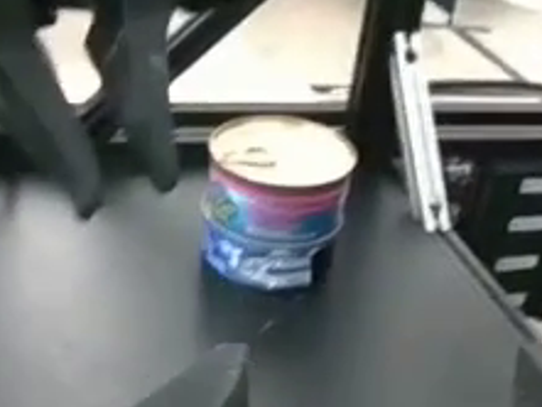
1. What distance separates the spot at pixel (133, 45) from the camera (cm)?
25.3 cm
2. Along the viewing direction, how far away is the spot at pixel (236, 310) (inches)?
17.7 in
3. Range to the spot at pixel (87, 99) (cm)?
57.3 cm
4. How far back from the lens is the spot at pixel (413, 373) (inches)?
16.5 in
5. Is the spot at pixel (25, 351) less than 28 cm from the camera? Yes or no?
No
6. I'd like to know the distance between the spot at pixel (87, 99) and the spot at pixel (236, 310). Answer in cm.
21.3 cm
